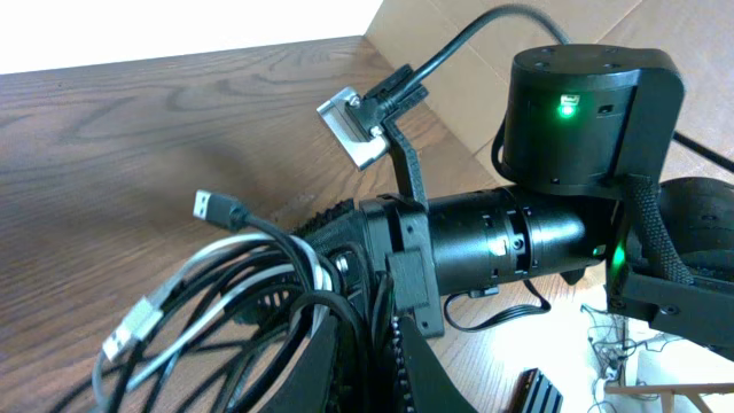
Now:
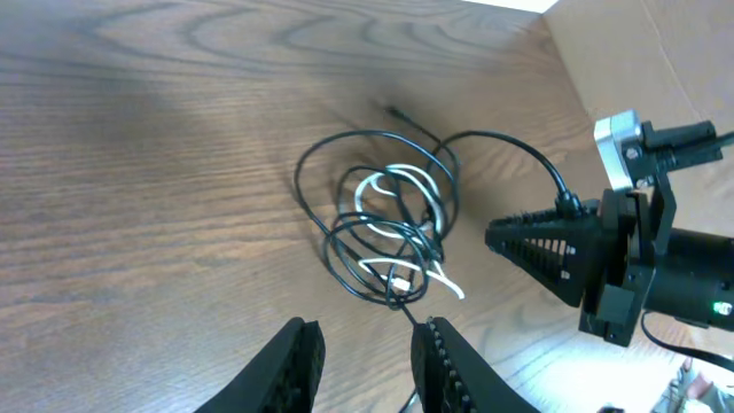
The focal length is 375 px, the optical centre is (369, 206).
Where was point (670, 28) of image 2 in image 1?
[463, 21]
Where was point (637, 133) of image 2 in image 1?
moved
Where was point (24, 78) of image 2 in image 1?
out of view
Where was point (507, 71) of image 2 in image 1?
hidden
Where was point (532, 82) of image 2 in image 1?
hidden
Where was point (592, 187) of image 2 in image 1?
[454, 174]
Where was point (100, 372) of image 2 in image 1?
out of view
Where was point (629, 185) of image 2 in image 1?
moved
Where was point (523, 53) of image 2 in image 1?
[353, 74]
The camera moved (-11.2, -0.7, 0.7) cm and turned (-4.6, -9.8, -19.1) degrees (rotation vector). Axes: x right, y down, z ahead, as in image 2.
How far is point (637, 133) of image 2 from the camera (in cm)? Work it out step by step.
In image 1: it moved, so can't triangulate
Estimated depth: about 20.6 cm
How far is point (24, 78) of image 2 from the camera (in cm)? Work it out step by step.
In image 1: out of view, so can't triangulate
Estimated depth: about 30.8 cm
